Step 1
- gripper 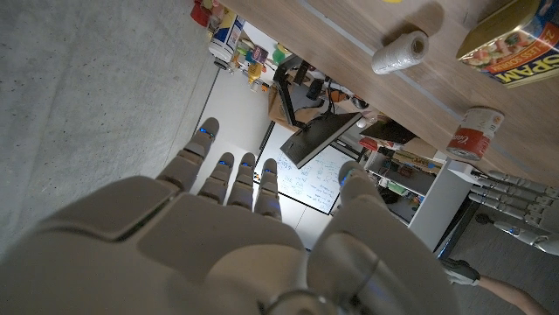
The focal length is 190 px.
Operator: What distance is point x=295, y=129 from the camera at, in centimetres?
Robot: The distance from the camera to point x=295, y=129 is 217.3 cm.
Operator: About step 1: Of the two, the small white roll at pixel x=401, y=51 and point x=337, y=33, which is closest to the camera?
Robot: Looking at the small white roll at pixel x=401, y=51 and point x=337, y=33, the camera sits closer to the small white roll at pixel x=401, y=51.
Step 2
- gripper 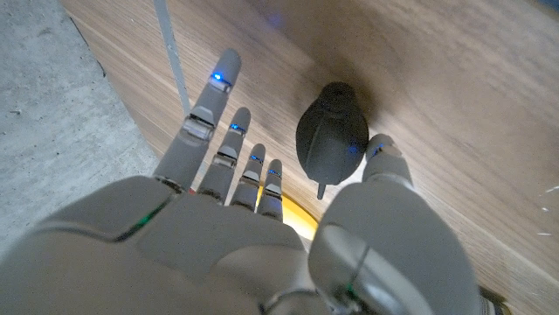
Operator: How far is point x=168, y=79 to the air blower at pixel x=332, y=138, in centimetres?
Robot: The segment joining point x=168, y=79 and the air blower at pixel x=332, y=138 has a length of 25.5 cm.
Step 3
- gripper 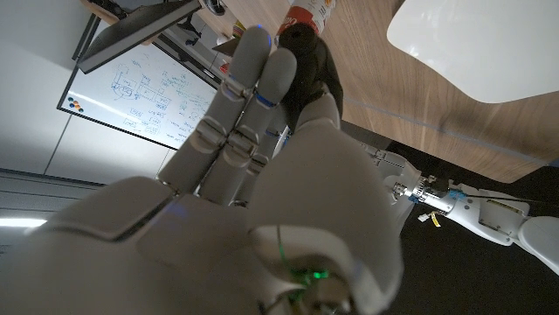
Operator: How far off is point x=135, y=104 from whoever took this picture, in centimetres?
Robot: The camera depth at point x=135, y=104 is 172.5 cm.
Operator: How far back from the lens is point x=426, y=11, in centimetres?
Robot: Along the camera's viewing axis, point x=426, y=11 is 24.5 cm out.
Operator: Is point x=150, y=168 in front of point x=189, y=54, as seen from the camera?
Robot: nope
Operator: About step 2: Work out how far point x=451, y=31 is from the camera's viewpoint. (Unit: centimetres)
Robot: The camera depth at point x=451, y=31 is 9.4 cm.
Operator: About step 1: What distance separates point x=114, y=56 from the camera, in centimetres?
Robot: Relative to the camera, point x=114, y=56 sits at a depth of 55.1 cm.
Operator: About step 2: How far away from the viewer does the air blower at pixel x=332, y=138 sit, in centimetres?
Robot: The air blower at pixel x=332, y=138 appears at a camera distance of 12.0 cm.
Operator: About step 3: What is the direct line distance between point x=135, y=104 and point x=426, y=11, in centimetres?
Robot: The segment joining point x=135, y=104 and point x=426, y=11 has a length of 208.3 cm.
